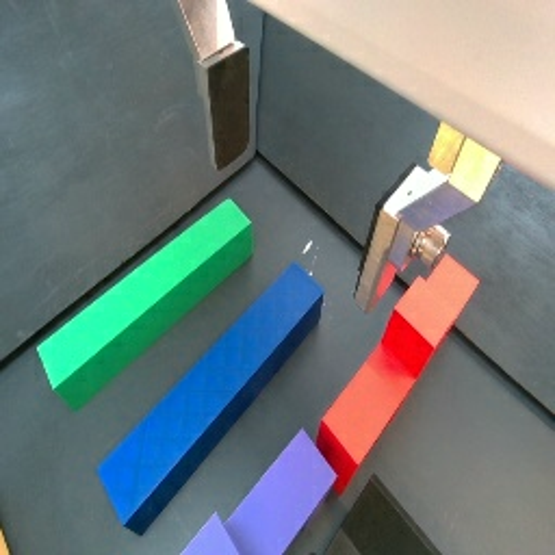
depth to the blue bar: 256 mm.
the blue bar grasp width: 49 mm.
